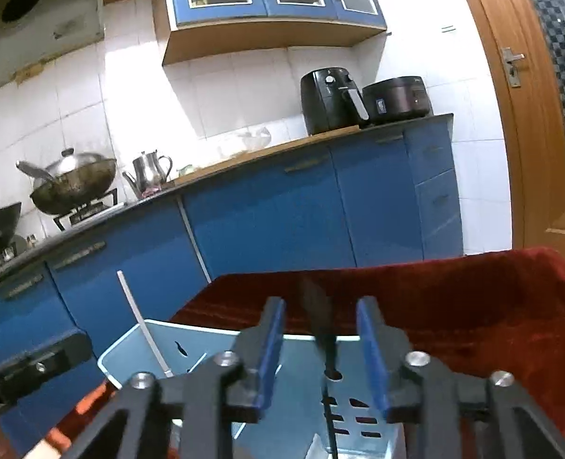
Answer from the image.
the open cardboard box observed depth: not found
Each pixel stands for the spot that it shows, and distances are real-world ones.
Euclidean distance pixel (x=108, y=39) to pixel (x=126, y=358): 131.9 cm
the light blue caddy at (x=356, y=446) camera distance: 15.7 cm
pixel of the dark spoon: (x=324, y=343)
